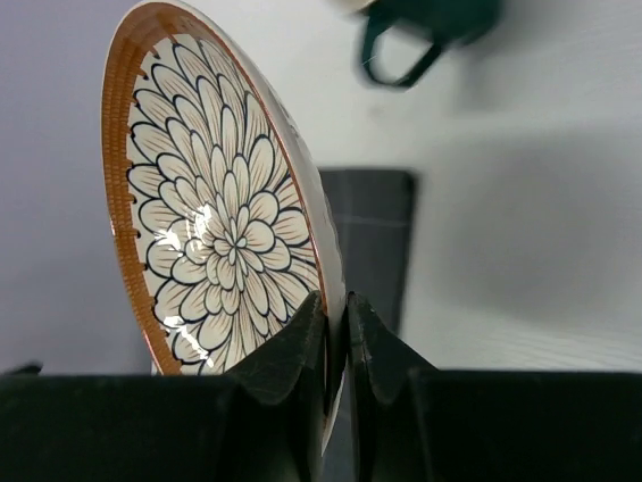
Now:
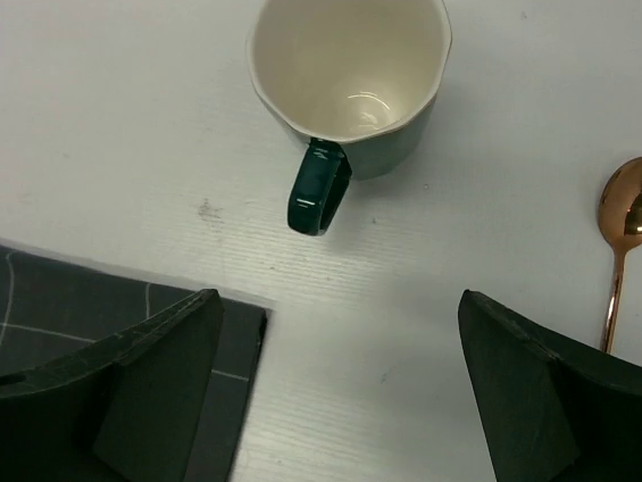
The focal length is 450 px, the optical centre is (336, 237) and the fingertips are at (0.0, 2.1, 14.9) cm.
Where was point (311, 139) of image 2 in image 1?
[368, 8]
